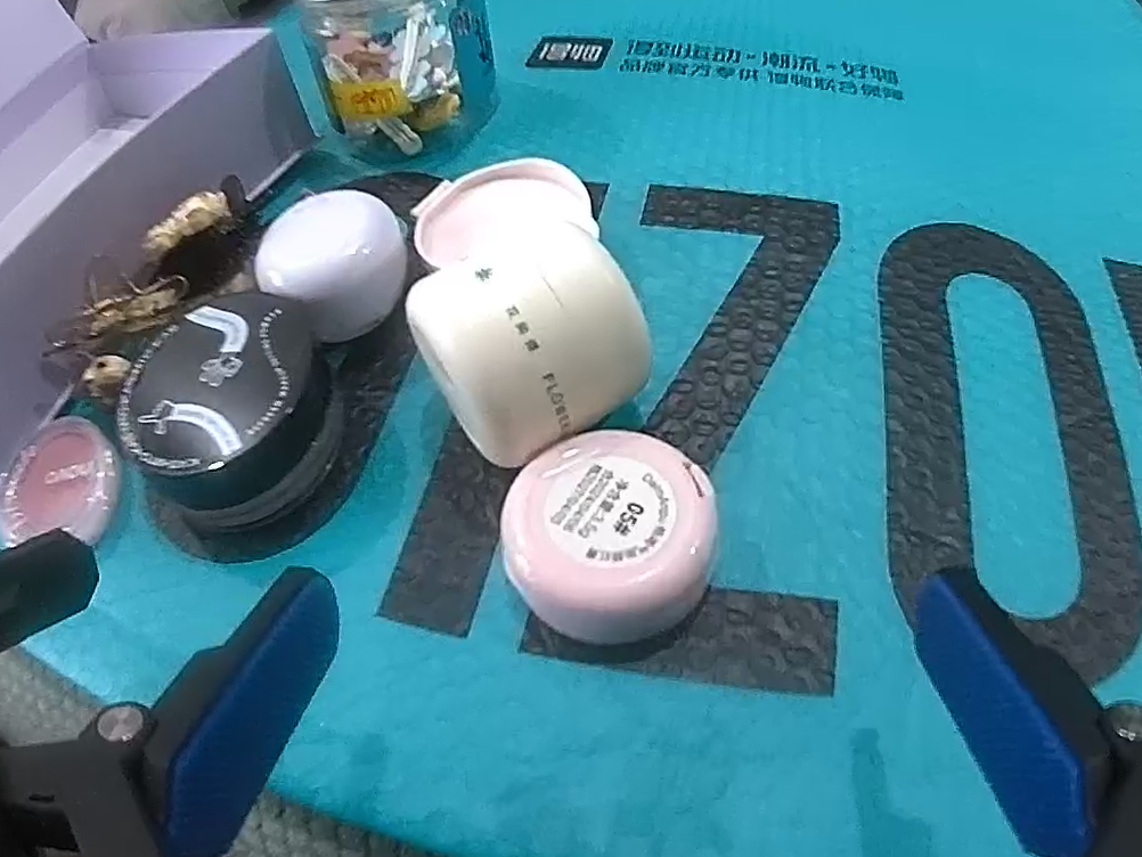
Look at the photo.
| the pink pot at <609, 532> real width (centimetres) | 5.0 |
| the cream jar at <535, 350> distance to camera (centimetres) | 16.3 |
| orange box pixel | no orange box in view |
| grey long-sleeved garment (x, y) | not in this picture |
